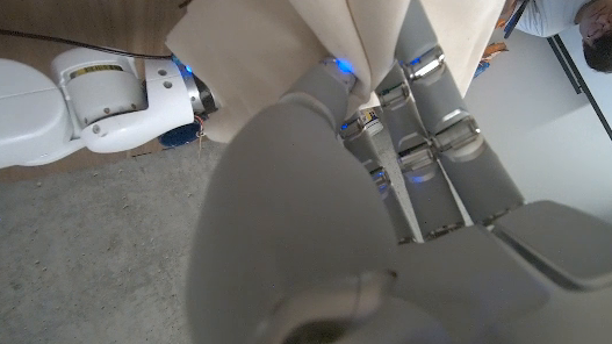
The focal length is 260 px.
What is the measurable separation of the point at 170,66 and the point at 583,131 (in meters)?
2.319

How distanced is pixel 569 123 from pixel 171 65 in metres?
2.296

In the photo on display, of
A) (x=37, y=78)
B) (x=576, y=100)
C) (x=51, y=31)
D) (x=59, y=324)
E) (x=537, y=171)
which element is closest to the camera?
(x=37, y=78)

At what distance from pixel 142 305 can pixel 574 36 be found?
2.238 meters

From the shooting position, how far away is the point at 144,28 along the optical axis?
1.346 feet

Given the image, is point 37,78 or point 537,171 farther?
point 537,171

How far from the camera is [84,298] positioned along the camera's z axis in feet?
1.929

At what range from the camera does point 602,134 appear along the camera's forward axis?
1452 millimetres

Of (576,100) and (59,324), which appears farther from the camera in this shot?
(576,100)

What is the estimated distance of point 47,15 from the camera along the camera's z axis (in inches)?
13.54

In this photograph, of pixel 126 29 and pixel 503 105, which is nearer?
pixel 126 29

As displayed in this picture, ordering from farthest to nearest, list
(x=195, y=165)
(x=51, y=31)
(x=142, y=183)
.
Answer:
(x=195, y=165) > (x=142, y=183) > (x=51, y=31)

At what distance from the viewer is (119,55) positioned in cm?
28.4

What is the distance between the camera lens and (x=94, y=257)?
0.622 meters

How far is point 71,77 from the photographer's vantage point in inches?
10.38

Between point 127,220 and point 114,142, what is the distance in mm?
484

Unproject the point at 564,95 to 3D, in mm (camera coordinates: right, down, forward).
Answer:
(1711, -462, 1538)

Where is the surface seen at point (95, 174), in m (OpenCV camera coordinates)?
(-0.504, 0.008, 0.683)

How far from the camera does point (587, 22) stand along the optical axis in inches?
41.13

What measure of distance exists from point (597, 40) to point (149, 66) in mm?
1650

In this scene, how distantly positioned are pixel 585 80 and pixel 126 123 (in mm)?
2109

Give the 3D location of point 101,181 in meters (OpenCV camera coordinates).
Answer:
(-0.491, 0.024, 0.682)

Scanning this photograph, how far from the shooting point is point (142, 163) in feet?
2.429
